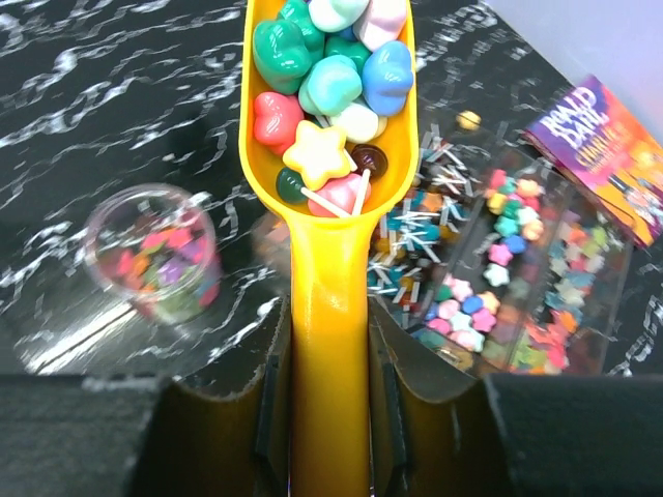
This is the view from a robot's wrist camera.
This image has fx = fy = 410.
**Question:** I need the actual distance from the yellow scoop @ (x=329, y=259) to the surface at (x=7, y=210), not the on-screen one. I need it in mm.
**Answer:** roughly 388 mm

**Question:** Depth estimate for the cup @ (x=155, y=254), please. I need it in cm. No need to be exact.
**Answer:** Close to 36 cm.

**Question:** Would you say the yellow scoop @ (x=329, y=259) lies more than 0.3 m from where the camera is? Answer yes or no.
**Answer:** No.

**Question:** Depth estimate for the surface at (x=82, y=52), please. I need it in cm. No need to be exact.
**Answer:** It's roughly 43 cm from the lens.

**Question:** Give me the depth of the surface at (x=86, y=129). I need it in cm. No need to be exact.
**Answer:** Somewhere near 41 cm.

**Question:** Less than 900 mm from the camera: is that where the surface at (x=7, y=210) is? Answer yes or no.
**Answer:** Yes.

